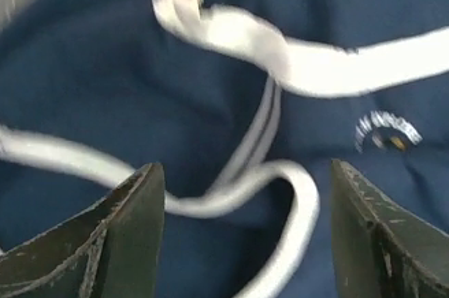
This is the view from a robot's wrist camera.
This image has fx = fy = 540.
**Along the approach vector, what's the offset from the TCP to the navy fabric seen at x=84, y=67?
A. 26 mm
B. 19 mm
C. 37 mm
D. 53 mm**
D. 53 mm

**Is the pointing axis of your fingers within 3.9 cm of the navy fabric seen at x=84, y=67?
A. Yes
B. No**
B. No

